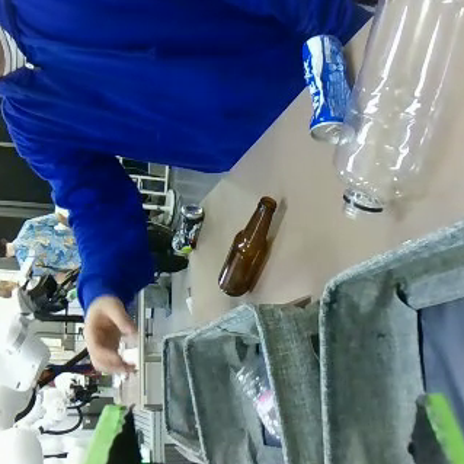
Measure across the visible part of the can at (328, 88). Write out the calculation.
Real size ≈ 4.5 cm
Endpoints: (310, 90), (348, 86)
Apparent size = √((348 - 310)² + (90 - 86)²) = 38 px
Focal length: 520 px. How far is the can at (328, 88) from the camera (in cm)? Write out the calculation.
Distance = focal length · real size / apparent size = 520 · 4.5 / 38 = 61.6 cm
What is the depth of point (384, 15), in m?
0.535
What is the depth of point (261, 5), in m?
0.652
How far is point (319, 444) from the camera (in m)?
0.532
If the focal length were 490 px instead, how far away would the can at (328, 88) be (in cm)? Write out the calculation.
Distance = focal length · real size / apparent size = 490 · 4.5 / 38 = 58.0 cm
